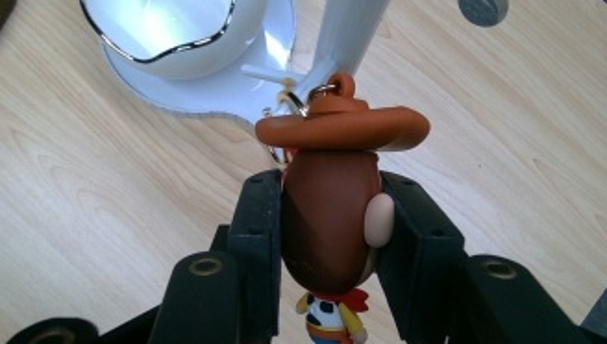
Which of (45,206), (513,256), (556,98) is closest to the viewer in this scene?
(45,206)

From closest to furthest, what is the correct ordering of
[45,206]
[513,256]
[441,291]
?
[441,291] < [45,206] < [513,256]

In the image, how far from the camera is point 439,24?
384 millimetres

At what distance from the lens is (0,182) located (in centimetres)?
32.6

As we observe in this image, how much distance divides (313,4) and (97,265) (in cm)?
29.5

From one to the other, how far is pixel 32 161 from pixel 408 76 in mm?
334

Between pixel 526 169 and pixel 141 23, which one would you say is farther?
pixel 526 169

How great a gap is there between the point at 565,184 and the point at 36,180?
463mm

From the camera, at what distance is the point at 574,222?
1.195ft

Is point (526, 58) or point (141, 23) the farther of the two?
point (526, 58)

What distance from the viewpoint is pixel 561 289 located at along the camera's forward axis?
0.353 meters

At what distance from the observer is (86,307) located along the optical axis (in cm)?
31.5

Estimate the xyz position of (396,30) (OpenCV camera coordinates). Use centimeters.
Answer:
(8.6, -13.1, 37.9)

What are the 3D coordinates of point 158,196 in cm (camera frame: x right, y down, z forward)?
(-12.2, 2.1, 33.5)

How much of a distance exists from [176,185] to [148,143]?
0.144 ft

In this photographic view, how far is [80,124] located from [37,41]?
0.084 meters

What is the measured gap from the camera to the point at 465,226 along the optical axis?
1.164ft

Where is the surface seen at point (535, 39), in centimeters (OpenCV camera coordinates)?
(22.1, -12.6, 39.1)

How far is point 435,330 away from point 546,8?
1.404 feet

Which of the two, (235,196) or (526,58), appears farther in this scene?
(526,58)

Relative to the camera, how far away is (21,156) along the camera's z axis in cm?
33.0

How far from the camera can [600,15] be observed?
15.82 inches

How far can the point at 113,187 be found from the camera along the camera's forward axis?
33.2 cm
